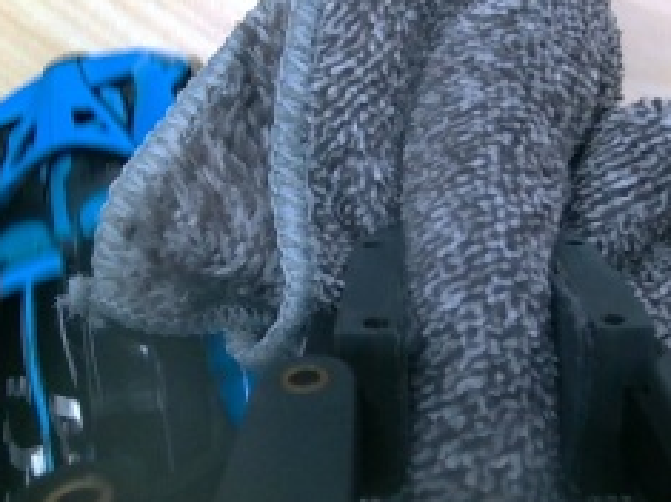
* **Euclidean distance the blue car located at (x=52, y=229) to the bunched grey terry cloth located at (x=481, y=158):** 3 inches.
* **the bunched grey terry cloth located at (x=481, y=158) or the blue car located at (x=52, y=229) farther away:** The blue car.
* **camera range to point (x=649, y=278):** 4 inches.
